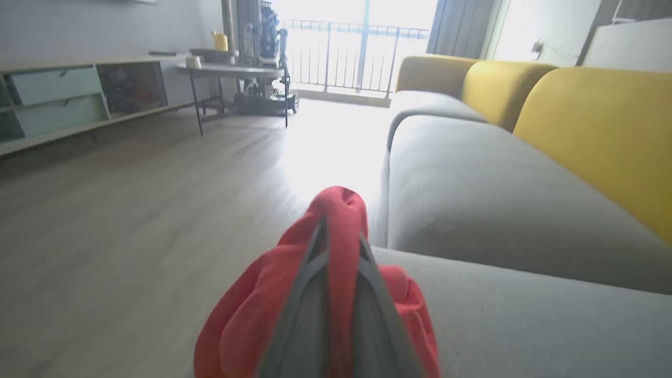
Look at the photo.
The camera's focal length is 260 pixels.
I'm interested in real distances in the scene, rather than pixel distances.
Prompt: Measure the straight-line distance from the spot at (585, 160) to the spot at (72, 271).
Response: Roughly 1.708 m

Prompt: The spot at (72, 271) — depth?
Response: Roughly 0.764 m

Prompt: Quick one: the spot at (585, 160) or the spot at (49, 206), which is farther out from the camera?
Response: The spot at (49, 206)

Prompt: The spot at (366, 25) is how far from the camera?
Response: Roughly 3.351 m

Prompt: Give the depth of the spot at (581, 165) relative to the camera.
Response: Roughly 0.849 m

